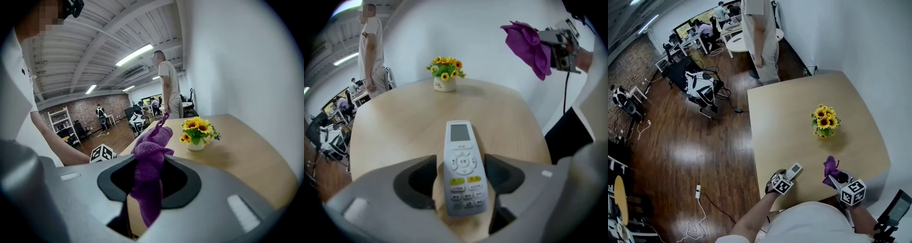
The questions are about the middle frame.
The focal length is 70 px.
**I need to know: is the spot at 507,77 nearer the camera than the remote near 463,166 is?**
no

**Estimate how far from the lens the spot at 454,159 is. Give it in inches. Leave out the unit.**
3.1

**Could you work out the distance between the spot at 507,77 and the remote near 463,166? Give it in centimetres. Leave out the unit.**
77.8

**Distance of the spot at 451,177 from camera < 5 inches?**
yes

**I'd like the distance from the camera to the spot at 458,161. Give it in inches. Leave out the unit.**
3.0

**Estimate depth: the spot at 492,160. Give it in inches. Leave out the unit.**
2.8

